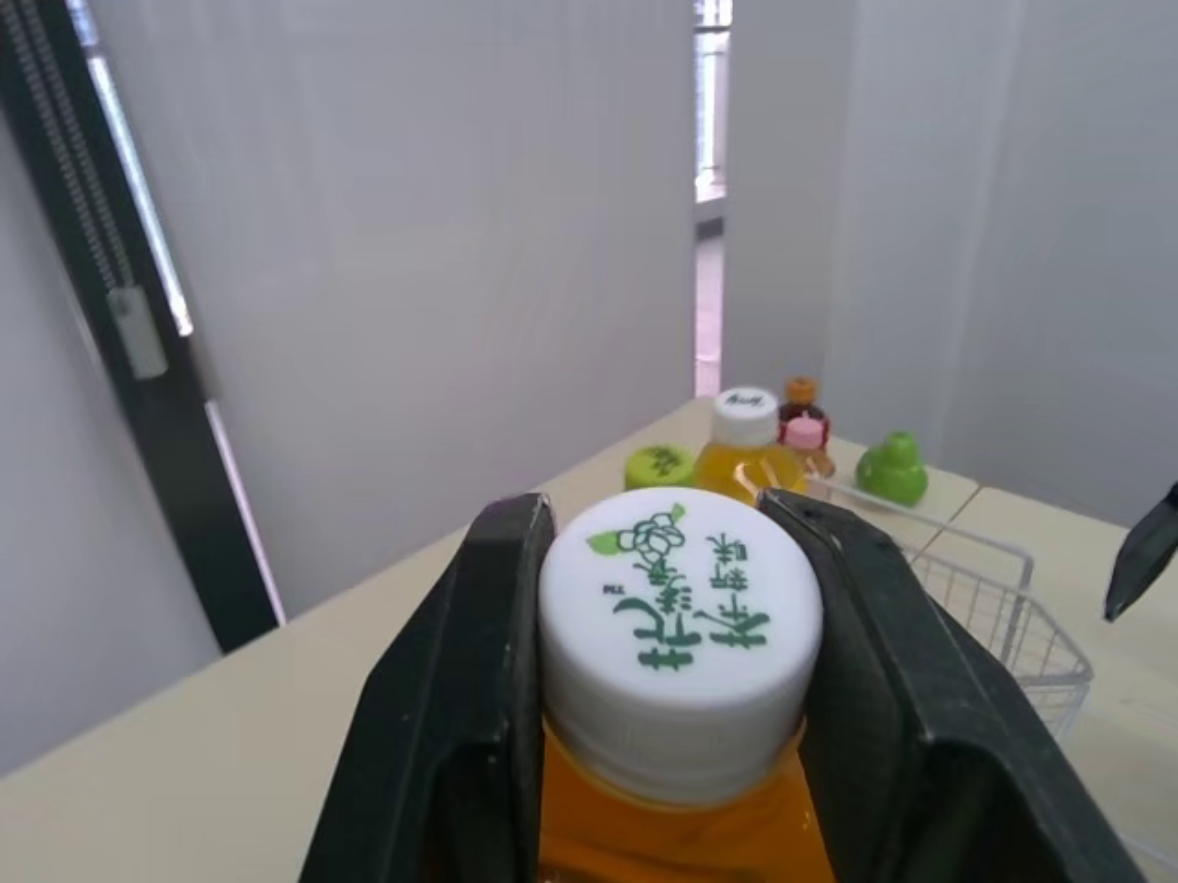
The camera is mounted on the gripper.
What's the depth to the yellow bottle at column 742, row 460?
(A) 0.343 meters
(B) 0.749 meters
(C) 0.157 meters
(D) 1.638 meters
A
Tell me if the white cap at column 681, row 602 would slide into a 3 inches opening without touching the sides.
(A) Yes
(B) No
A
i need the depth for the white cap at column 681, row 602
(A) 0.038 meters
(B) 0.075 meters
B
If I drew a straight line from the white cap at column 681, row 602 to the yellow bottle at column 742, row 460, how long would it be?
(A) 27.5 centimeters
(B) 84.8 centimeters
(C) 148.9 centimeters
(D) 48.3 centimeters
A
